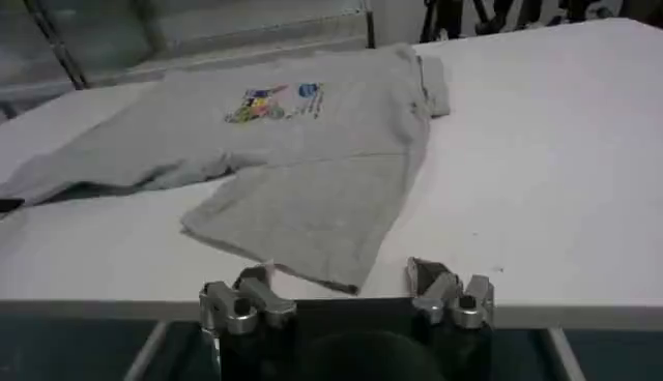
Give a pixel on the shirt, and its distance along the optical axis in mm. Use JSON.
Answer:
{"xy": [312, 155], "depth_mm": 384}

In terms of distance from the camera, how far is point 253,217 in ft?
0.997

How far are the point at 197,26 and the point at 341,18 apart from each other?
61.4 centimetres

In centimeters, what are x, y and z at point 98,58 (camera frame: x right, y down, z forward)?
(-82.0, -48.0, 117.6)

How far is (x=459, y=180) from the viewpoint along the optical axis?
0.309m

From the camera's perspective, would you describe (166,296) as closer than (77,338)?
Yes

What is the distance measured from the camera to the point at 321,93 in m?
0.530

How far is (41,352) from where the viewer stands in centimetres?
107.7

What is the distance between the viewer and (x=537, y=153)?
32.3 centimetres

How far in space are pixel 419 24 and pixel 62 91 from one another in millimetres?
1383

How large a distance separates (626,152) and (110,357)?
128.8 cm

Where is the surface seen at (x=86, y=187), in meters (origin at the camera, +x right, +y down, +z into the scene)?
(-0.304, -0.011, 0.415)

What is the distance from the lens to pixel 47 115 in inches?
28.14

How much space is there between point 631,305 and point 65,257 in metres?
0.433

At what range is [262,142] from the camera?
432 mm

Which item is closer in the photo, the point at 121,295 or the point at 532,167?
the point at 121,295

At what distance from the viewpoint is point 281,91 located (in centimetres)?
57.2

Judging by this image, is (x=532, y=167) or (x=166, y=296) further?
(x=532, y=167)
